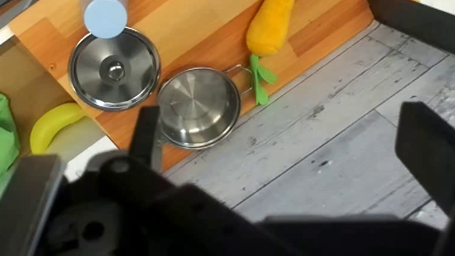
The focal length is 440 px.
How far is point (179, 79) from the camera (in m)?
0.490
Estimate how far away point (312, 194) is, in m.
0.379
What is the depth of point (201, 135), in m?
0.502
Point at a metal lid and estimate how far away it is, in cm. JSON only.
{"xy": [113, 71], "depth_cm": 47.2}
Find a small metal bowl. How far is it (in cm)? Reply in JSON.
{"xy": [198, 96], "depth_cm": 49.8}
